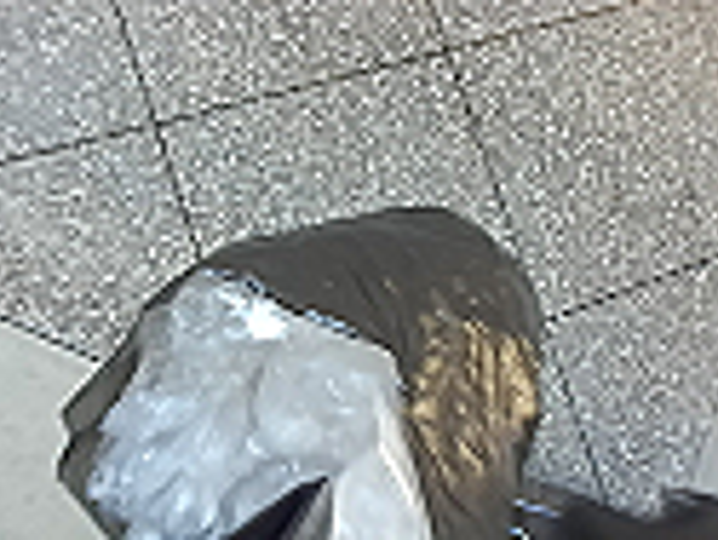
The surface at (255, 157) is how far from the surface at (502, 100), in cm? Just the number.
48.6
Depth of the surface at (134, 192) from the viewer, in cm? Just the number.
90.5
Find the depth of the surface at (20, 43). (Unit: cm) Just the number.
92.6
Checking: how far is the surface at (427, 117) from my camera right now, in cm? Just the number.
98.3
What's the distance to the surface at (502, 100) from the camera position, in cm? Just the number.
100.3
